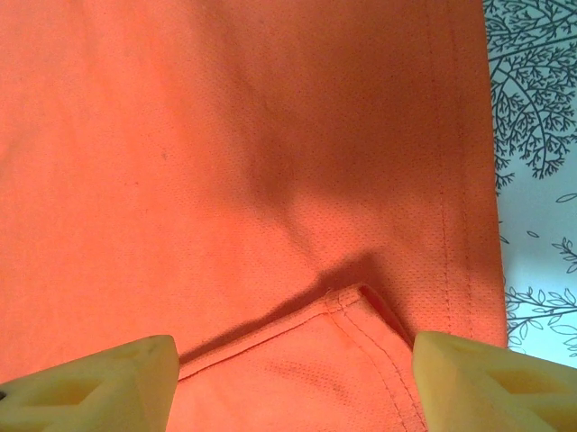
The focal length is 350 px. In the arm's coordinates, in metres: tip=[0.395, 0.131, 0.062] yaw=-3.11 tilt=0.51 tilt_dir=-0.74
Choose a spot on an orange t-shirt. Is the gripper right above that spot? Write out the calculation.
Orange t-shirt: pixel (223, 162)
Spot straight below the gripper: (334, 301)
Offset right in the image ~ -0.049 m
Offset up in the image ~ 0.054 m
Image right, in the arm's axes = (cos(yaw), sin(yaw)) = (cos(-3.11), sin(-3.11)) = (-1.000, -0.032)
Image up, in the arm's axes = (-sin(yaw), cos(yaw)) = (0.032, -1.000)
Move = offset right * image right + offset up * image up = -0.049 * (-1.000, -0.032) + 0.054 * (0.032, -1.000) = (0.051, -0.052) m
New position = tip + move = (0.395, 0.131) + (0.051, -0.052) = (0.446, 0.079) m
Distance to move = sqrt(0.051**2 + (-0.052)**2) = 0.073 m
Lined up (within 0.02 m)? 0.073 >= 0.02, so no
